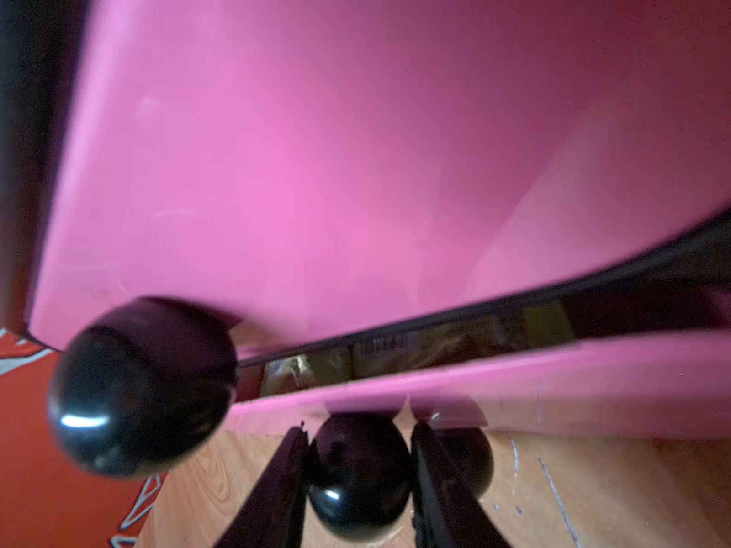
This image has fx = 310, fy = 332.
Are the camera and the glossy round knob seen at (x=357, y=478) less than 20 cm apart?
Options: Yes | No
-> Yes
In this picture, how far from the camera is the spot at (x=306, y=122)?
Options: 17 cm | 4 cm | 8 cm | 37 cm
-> 4 cm
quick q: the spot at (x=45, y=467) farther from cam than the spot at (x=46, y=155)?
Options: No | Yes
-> Yes
